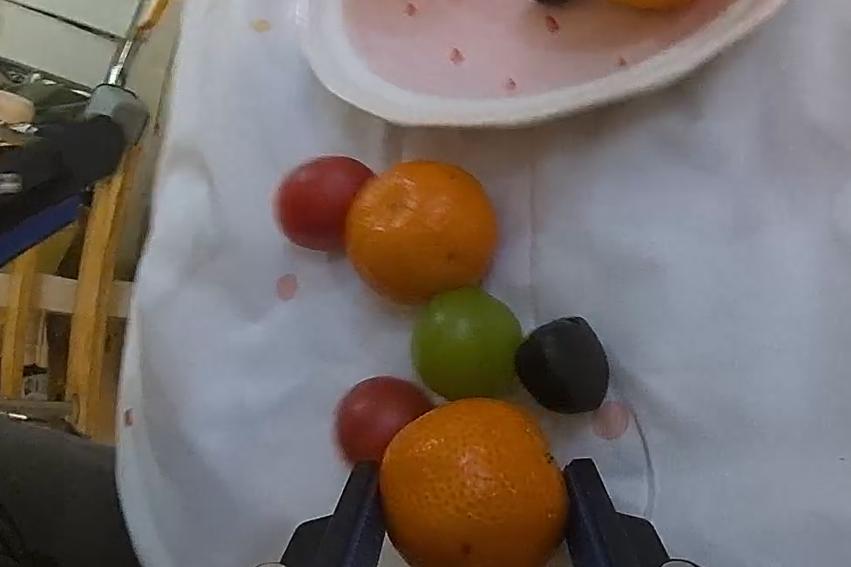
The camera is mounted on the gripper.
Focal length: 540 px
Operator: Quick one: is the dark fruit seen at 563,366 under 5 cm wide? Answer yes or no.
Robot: Yes.
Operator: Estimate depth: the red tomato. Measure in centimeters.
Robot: 14.6 cm.
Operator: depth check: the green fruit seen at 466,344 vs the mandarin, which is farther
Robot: The green fruit.
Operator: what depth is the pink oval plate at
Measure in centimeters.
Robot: 17.8 cm.
